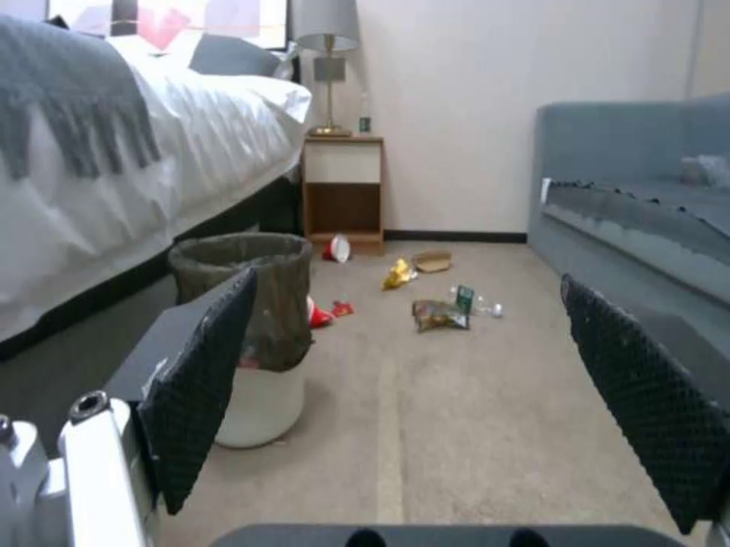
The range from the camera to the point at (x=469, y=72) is 1.8 m.
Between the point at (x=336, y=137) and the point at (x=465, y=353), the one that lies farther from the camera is the point at (x=336, y=137).
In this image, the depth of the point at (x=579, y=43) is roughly 1.8 m.
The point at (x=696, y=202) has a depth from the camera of 0.9 m.
